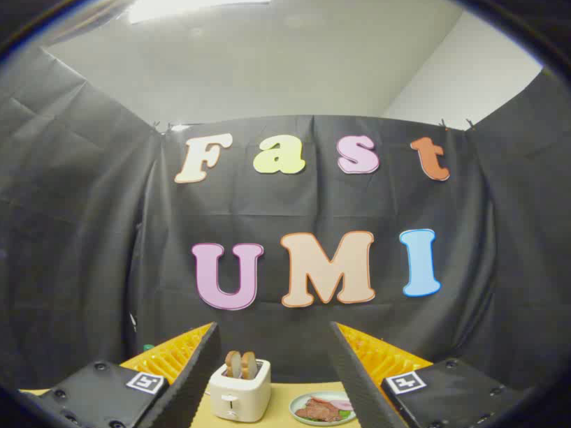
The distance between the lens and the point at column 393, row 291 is 75.4 cm.
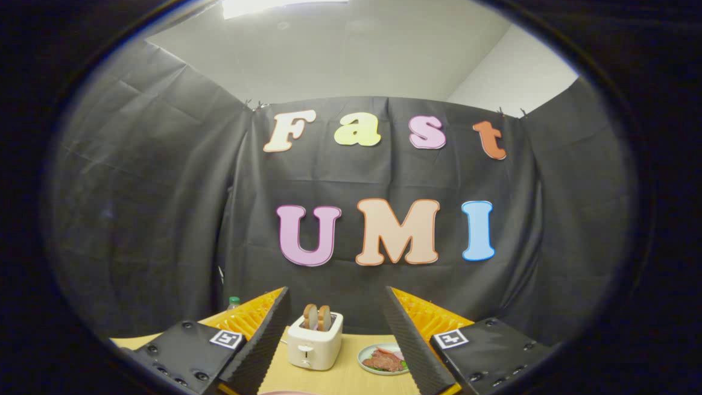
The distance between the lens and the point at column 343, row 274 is 77.1 cm.
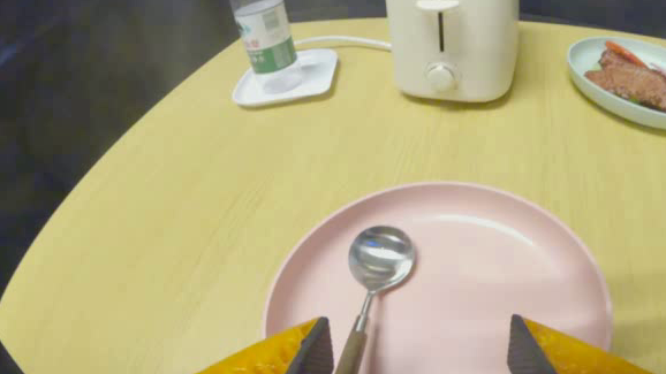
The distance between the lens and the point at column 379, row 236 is 25.3 cm.
